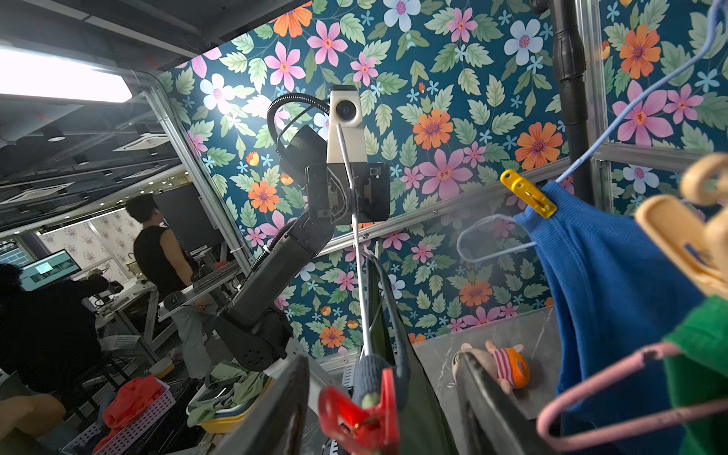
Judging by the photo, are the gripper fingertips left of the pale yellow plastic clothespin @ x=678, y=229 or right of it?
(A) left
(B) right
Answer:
A
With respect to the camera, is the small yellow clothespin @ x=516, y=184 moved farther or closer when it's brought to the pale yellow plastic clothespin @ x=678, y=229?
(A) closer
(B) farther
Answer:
A
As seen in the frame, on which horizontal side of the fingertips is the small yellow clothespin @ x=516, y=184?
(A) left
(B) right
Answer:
B
